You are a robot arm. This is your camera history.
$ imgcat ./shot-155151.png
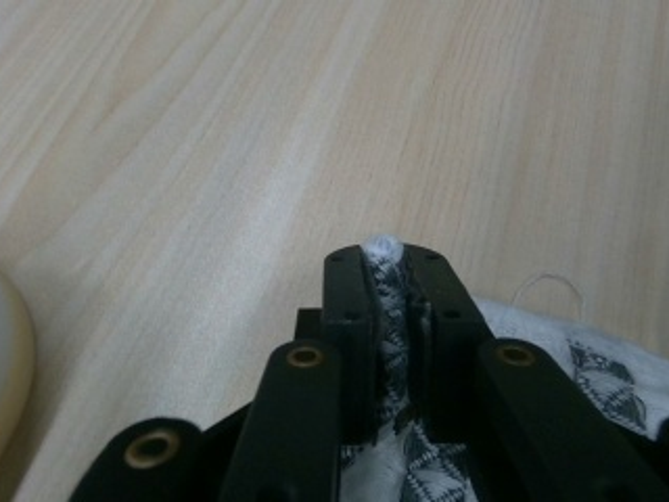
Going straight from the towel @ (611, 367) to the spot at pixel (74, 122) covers 14.8 cm.
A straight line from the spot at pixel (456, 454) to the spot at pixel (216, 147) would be 9.8 cm long.
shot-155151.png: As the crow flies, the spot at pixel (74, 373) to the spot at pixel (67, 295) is 1.9 cm.
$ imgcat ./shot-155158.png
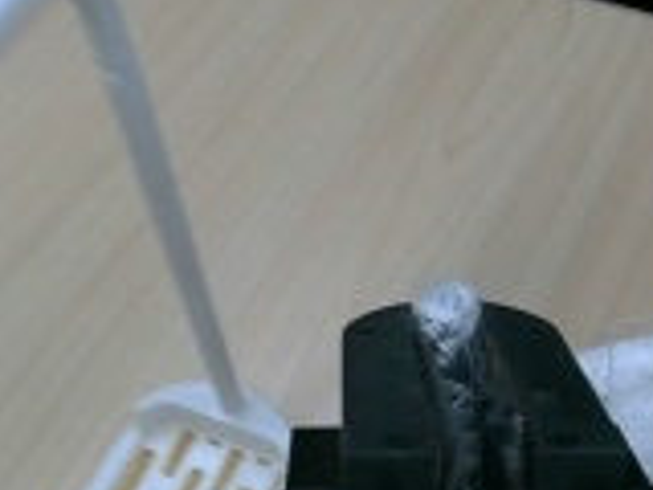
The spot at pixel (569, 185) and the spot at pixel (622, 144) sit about 3.5 cm from each other.
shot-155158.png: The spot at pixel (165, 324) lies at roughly 33.2 cm from the camera.
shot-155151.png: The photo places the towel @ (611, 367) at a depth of 8.9 cm.
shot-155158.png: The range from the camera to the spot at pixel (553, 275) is 33.7 cm.
